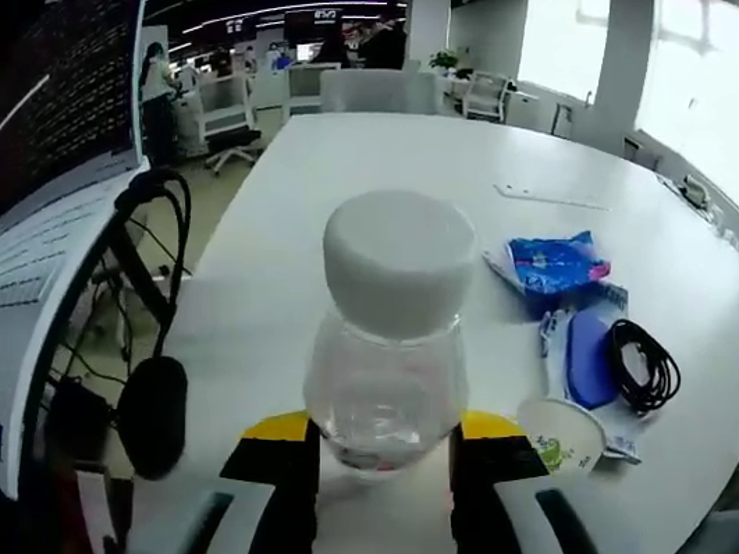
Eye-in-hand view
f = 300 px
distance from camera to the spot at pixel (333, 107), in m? 0.916 meters.
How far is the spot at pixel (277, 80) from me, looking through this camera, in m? 3.549 meters.
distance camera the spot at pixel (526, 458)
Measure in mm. 62 millimeters.
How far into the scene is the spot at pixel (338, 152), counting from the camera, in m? 0.569 meters.
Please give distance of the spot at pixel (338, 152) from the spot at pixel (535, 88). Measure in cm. 400.1 centimeters.
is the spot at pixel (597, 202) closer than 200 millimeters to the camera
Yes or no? No.
